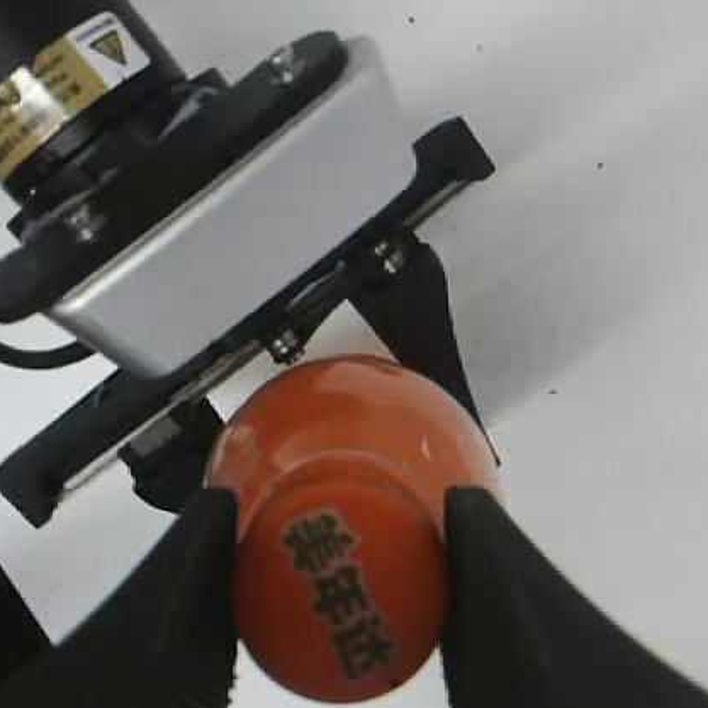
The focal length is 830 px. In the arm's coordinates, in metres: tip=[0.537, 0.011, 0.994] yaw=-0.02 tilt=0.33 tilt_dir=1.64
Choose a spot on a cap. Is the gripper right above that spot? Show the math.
Cap: at (340, 586)
Going straight down, the gripper lands at: (343, 551)
Offset right in the picture ≈ 0.000 m
Offset up in the picture ≈ 0.001 m
Picture right, in the arm's axes = (cos(yaw), sin(yaw)) = (cos(-0.02), sin(-0.02)) = (1.000, -0.020)
Picture up, in the arm's axes = (-sin(yaw), cos(yaw)) = (0.020, 1.000)
Move = offset right × picture right + offset up × picture up = 0.000 × (1.000, -0.020) + 0.001 × (0.020, 1.000) = (0.000, 0.001) m
New position = tip + move = (0.537, 0.011) + (0.000, 0.001) = (0.537, 0.012) m
Length of the move = √(0.000² + 0.001²) = 0.001 m
Lined up (within 0.02 m)? 0.001 < 0.02, so yes
